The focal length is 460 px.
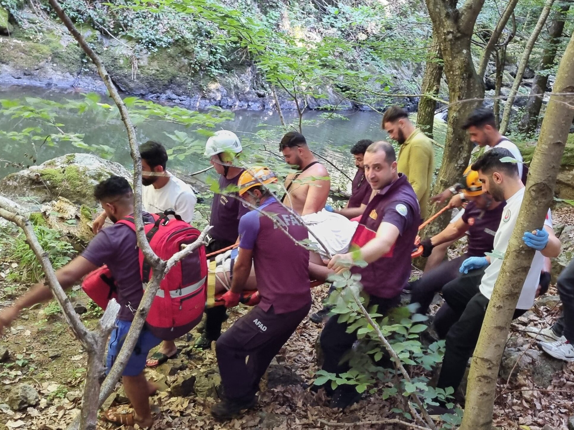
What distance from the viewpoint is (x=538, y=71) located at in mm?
11699

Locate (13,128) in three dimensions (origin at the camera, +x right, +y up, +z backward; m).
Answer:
(-7.19, 2.28, -12.20)

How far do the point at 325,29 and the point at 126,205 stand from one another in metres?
21.1

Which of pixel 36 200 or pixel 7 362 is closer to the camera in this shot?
pixel 7 362

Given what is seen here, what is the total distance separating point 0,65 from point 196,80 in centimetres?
794

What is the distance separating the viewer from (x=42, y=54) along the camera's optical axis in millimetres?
18941

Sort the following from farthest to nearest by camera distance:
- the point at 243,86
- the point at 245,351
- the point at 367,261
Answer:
the point at 243,86, the point at 245,351, the point at 367,261

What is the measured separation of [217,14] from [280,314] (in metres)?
3.11

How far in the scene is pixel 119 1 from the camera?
18069 mm

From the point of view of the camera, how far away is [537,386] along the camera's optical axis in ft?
10.7

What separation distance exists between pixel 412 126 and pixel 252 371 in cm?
277

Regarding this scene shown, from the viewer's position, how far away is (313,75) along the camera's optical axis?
5619mm

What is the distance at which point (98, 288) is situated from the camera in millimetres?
2869

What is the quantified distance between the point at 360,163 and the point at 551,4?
4.06 meters

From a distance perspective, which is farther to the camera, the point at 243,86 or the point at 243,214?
the point at 243,86

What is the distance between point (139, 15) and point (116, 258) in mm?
20103

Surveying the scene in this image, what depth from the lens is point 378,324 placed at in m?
2.53

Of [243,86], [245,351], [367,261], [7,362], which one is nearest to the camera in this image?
[367,261]

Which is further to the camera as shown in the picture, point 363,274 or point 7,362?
point 7,362

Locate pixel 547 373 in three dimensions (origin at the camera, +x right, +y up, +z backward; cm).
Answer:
(189, -115, -333)

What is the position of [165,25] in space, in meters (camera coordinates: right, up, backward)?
(-5.43, 8.45, -20.58)

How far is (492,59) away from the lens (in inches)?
576

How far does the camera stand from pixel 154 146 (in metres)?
3.37
